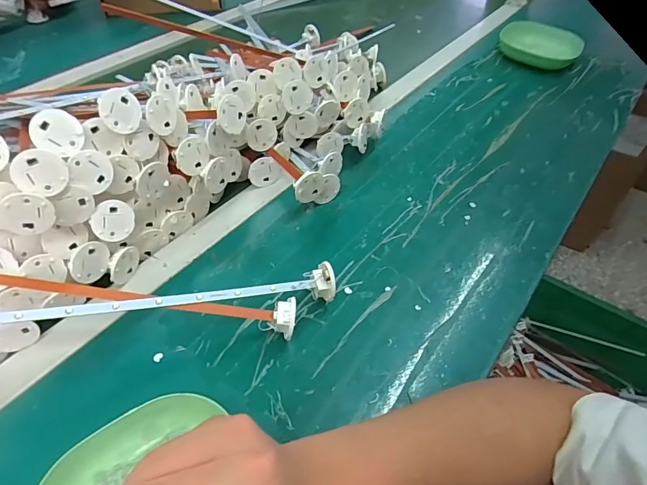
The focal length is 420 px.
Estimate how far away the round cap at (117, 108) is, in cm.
37.8
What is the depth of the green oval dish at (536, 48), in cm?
72.5
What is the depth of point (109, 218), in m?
0.394
